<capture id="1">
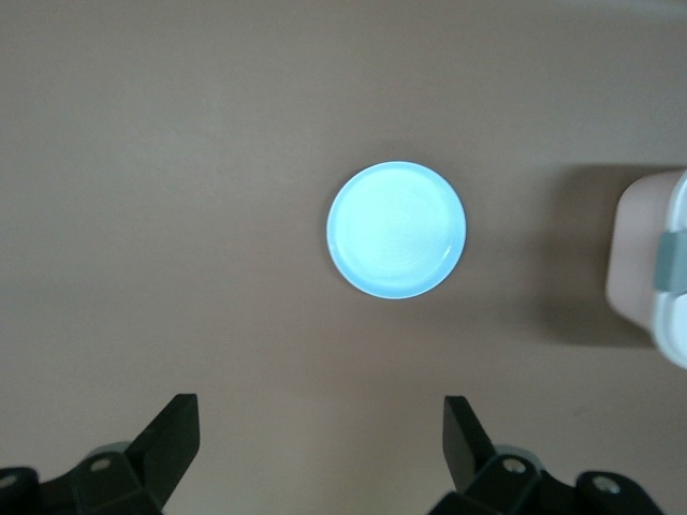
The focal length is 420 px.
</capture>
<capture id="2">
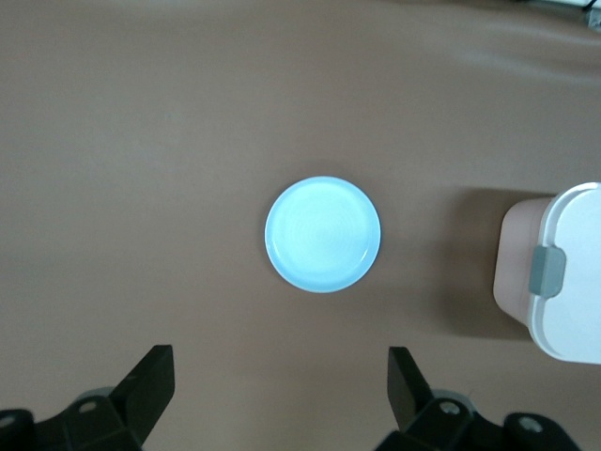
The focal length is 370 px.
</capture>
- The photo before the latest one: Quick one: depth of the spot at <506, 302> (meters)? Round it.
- 0.59 m
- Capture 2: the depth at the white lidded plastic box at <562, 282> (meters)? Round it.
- 0.46 m
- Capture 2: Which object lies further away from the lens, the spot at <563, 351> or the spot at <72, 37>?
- the spot at <72, 37>
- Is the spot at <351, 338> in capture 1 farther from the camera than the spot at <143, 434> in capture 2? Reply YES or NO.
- YES
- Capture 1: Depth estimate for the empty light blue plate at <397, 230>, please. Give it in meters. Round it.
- 0.58 m
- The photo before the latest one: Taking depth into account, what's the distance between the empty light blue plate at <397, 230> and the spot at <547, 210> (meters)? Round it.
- 0.21 m
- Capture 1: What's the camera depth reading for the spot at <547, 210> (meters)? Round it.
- 0.57 m
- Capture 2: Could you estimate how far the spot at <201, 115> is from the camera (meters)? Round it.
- 0.58 m
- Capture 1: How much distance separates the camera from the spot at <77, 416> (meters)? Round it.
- 0.64 m
